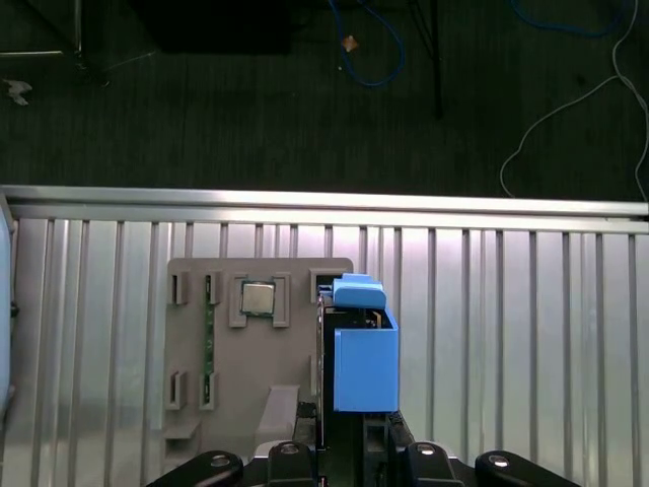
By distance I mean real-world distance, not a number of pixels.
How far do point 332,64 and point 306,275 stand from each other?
3.505ft

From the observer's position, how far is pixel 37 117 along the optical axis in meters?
1.29

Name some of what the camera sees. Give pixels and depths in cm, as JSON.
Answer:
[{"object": "chip", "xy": [256, 296], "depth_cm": 43.4}, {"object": "disk", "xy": [364, 355], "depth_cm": 12.3}, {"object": "grey fixture", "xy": [244, 355], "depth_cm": 44.1}, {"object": "desk", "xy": [507, 336], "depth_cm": 45.6}]

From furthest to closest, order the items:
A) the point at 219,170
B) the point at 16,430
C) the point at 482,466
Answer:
1. the point at 219,170
2. the point at 16,430
3. the point at 482,466

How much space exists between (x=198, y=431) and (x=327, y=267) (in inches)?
8.90

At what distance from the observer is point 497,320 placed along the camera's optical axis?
458 mm

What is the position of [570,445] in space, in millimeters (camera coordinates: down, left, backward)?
(224, -279, -450)

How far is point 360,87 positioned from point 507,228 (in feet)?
3.23

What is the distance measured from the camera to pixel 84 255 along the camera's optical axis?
0.45 m

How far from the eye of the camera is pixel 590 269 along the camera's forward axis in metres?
0.46

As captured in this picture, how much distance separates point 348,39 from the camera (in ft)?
4.33

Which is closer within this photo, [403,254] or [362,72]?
[403,254]

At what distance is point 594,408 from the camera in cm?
45.3

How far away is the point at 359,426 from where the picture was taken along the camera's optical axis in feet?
0.42

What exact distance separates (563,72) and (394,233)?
1.27 metres

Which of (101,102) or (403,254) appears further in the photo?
(101,102)

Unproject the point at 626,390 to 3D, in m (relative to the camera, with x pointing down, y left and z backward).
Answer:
(0.163, -0.347, -0.456)

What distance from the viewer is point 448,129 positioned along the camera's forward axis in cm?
130.9
